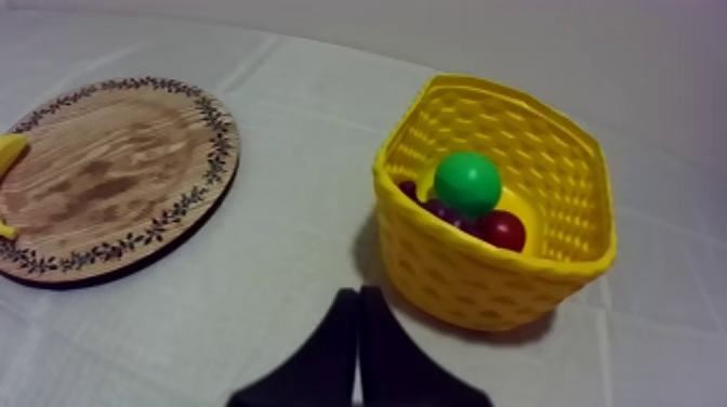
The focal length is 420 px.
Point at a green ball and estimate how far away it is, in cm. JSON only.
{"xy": [467, 181], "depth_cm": 35.7}
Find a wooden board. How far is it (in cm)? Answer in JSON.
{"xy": [119, 176], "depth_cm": 34.5}
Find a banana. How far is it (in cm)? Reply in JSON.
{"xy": [16, 139], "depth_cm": 32.3}
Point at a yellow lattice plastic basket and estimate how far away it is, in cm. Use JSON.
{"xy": [486, 287], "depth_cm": 25.6}
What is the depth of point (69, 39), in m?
0.518
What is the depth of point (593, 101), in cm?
60.1
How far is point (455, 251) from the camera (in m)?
0.242
